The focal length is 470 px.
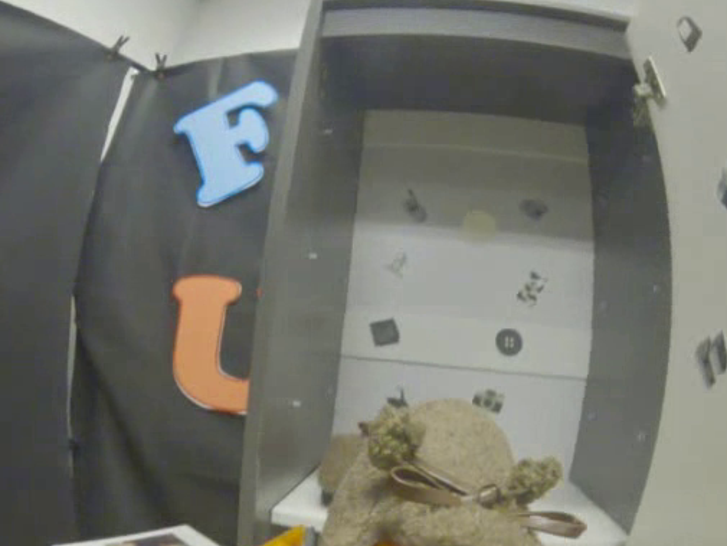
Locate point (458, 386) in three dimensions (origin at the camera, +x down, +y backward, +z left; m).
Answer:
(0.171, -0.606, -0.130)

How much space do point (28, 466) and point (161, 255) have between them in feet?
2.098

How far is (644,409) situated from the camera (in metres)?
0.372

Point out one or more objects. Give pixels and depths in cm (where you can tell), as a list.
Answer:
- brown ribbon bow [485, 493]
- light back panel [468, 267]: 65.2 cm
- shoe cabinet [313, 252]: 49.6 cm
- white shelf [592, 532]

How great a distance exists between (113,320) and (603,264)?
3.133ft

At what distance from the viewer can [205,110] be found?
1128 mm

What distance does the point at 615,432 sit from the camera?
0.430 m

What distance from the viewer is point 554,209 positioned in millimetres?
656

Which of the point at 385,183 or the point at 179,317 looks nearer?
the point at 385,183

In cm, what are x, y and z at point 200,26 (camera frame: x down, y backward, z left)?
(-142.7, -190.7, 73.1)

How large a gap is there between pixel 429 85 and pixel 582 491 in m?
0.640

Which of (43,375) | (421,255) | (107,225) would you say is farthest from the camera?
(107,225)

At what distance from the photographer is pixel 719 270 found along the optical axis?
0.271 m

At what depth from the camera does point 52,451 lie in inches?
32.62

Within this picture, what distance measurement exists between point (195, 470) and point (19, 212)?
776 mm

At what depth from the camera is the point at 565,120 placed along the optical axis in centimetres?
66.8

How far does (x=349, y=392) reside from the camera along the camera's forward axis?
626mm

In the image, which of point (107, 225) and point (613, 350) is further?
point (107, 225)
